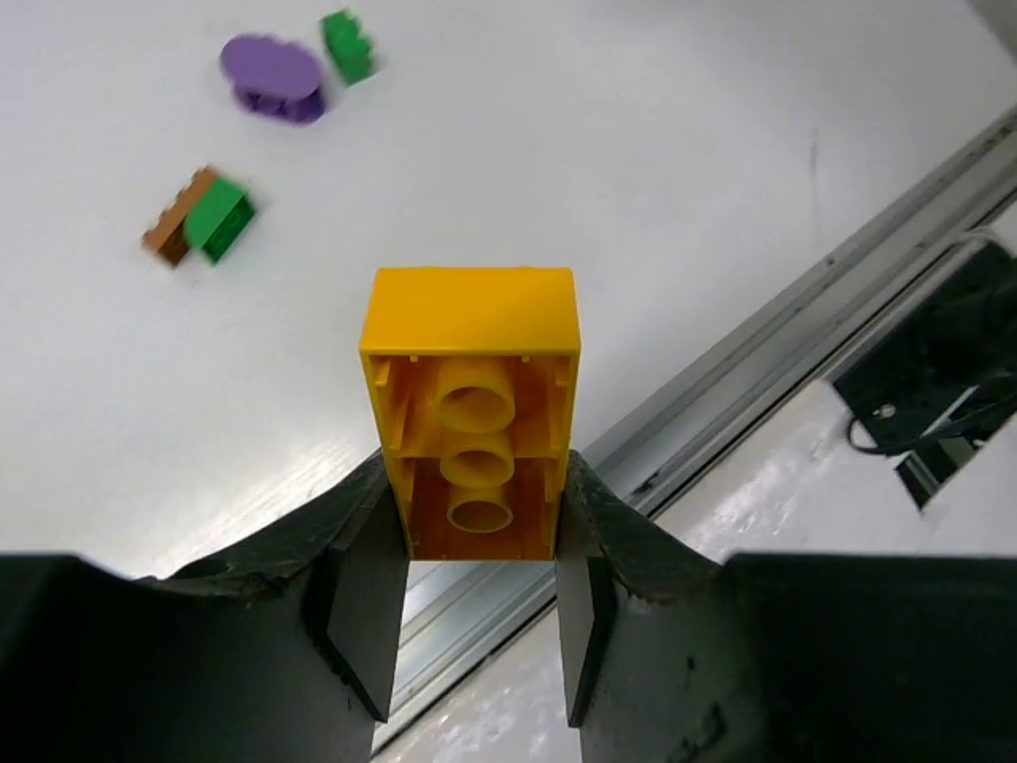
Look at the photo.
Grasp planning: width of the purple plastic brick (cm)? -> Roughly 6.2 cm
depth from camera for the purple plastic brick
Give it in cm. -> Roughly 39.7 cm
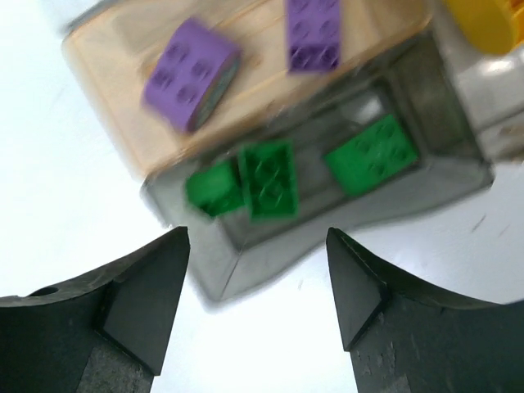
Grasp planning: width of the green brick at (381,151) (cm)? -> Roughly 3.2 cm
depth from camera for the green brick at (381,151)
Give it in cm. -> Roughly 19.4 cm
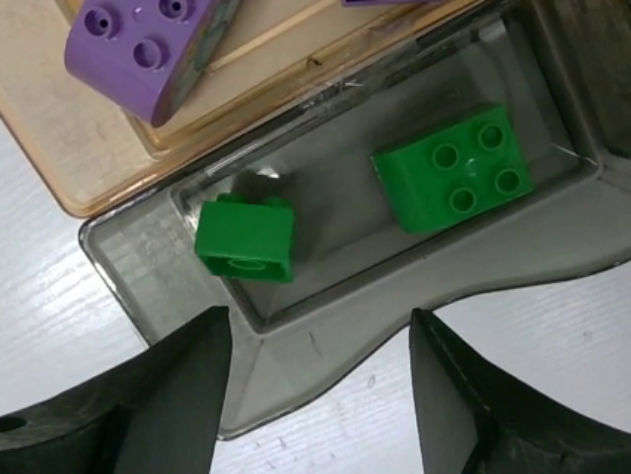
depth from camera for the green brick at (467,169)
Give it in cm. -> Roughly 19.0 cm
